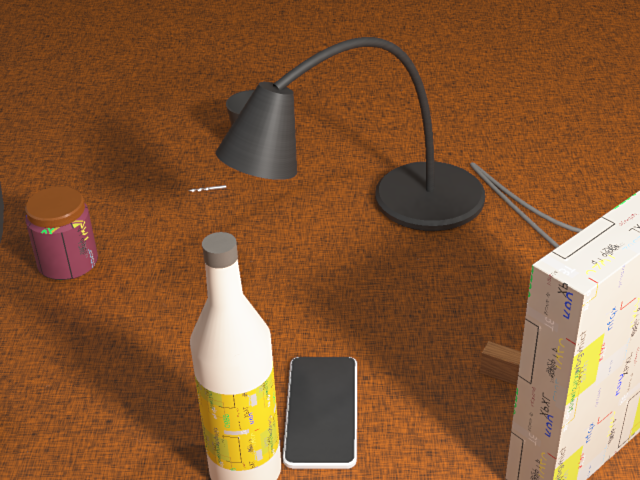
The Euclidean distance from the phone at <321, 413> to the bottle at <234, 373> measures 0.21 m.
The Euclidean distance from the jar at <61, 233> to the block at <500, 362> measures 0.56 m.
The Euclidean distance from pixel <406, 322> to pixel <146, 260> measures 0.36 m.
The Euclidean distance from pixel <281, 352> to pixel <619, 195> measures 0.55 m.
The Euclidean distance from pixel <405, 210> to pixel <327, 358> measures 0.29 m.
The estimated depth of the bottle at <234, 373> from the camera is 0.95 m.
